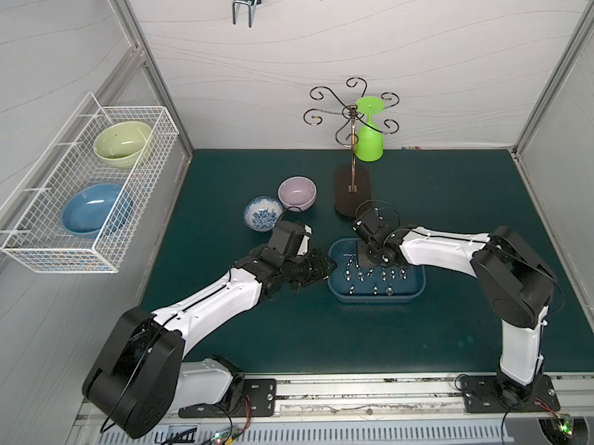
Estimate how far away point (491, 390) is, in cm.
75.8
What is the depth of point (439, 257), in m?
0.609
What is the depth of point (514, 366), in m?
0.629
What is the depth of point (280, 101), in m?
1.096
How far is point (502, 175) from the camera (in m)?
1.156
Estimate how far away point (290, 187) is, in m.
1.061
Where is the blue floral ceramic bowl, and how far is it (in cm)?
(263, 213), 105.3 cm
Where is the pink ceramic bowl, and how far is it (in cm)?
(296, 193), 107.0 cm
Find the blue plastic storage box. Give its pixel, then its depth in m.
(351, 280), 0.912 m
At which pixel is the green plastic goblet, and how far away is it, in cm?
(369, 139), 94.7 cm
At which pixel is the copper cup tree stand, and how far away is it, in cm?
(354, 181), 107.8 cm
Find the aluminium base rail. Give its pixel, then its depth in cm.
(548, 397), 75.1 cm
